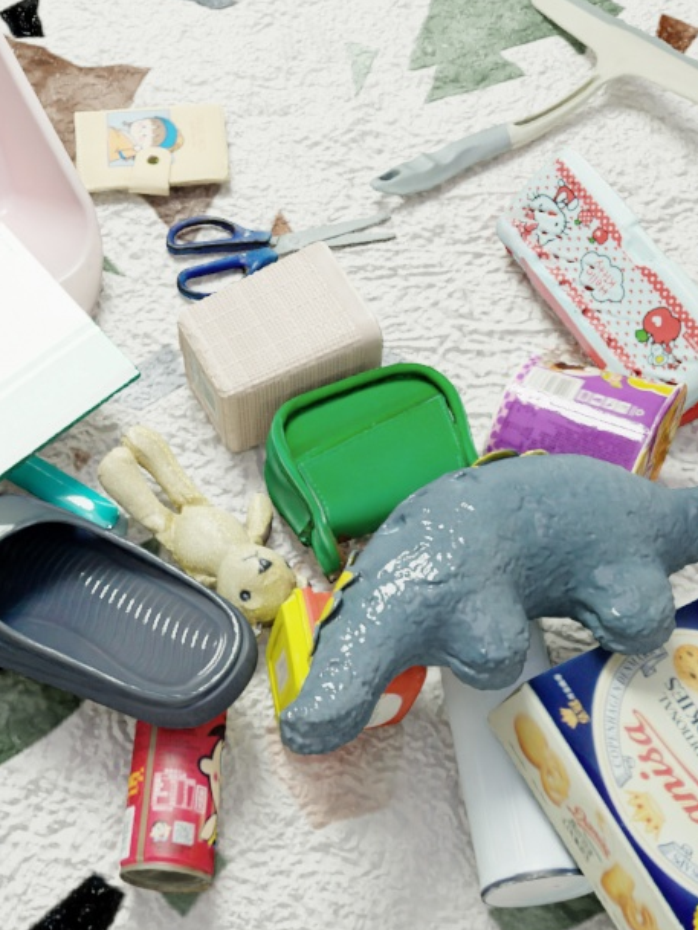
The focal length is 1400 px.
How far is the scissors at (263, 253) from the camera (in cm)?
101.6
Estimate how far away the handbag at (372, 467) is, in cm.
89.7
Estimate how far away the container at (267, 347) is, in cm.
93.1
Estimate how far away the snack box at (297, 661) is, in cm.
82.5
